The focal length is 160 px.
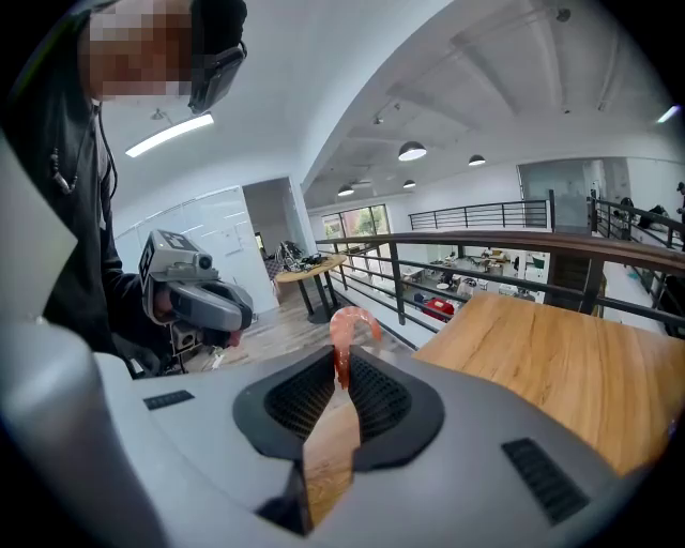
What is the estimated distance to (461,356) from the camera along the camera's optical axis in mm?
363

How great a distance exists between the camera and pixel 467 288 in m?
4.703

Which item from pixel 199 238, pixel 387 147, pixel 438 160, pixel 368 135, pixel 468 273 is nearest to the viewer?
pixel 468 273

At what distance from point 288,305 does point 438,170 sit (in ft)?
20.060

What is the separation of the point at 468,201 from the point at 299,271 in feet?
18.669

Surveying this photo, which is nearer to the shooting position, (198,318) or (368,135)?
(198,318)

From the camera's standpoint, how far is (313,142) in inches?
63.72

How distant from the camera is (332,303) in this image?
93.38 inches

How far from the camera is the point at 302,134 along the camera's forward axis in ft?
6.075

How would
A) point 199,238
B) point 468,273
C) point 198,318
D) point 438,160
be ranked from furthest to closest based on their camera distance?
point 438,160 > point 199,238 > point 468,273 > point 198,318

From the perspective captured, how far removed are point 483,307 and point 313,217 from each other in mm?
5204

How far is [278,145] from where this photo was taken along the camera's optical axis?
7.149 ft

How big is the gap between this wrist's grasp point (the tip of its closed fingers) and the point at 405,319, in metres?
1.485

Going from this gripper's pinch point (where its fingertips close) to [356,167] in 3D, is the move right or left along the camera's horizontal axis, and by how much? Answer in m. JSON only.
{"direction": "right", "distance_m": 0.531}

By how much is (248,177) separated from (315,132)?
52.95 inches

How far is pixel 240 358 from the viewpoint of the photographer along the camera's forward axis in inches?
62.48

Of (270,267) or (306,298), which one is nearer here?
(306,298)

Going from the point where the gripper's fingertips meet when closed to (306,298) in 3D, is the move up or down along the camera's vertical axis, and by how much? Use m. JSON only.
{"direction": "down", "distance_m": 0.271}

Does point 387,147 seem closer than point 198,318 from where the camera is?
No

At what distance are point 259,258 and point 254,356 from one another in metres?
1.521

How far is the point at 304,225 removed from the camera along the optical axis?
2.656 meters

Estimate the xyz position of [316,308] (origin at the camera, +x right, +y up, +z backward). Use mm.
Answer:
(-355, -516, -2341)

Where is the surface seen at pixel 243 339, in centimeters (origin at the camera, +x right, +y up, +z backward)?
(-132.0, -90.2, -193.5)

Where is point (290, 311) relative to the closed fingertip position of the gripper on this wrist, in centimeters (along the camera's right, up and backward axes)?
(-77.1, -54.5, -233.3)

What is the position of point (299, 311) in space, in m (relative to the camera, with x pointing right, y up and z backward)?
(-0.623, -0.578, -2.373)

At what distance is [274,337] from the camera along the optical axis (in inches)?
73.49

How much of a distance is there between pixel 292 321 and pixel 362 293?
3.380ft
